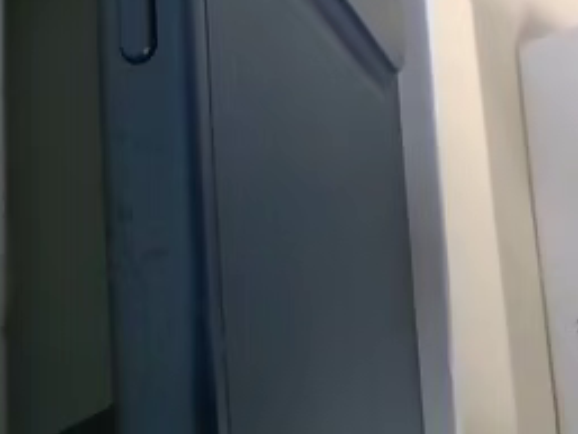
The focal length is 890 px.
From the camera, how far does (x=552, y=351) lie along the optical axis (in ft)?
0.713

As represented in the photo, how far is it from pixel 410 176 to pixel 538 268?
0.085 metres

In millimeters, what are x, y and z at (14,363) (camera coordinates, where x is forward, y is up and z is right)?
(91, -14, -26)

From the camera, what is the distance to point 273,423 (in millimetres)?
83

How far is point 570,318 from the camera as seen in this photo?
8.45 inches

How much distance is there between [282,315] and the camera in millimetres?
88

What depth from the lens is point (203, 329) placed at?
0.075 metres

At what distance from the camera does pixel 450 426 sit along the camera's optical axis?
0.156 meters

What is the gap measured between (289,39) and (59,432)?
49mm

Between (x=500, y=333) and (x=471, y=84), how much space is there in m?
0.060

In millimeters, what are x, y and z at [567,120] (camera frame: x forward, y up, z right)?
(222, 25, 71)

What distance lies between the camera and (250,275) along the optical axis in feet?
0.273

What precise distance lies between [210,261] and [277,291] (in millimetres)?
13

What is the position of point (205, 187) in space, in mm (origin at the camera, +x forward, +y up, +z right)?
(79, 2, -7)

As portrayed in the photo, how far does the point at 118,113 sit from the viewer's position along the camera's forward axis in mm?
81

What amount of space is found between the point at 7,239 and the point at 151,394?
0.028 metres

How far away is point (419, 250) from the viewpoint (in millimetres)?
151
